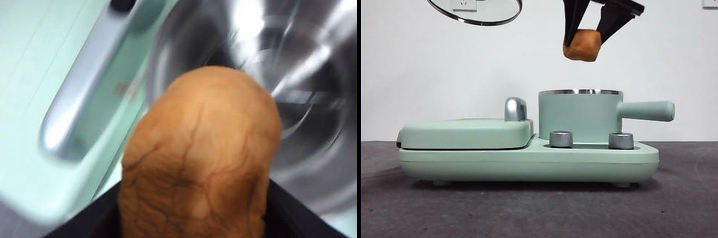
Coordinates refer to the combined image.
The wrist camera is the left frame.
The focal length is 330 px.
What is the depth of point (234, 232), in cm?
9.0
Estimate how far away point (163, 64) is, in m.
0.190
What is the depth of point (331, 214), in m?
0.179
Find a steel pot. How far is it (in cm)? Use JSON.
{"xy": [317, 79], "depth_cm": 22.6}
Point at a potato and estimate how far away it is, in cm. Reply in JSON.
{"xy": [199, 175], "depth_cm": 8.8}
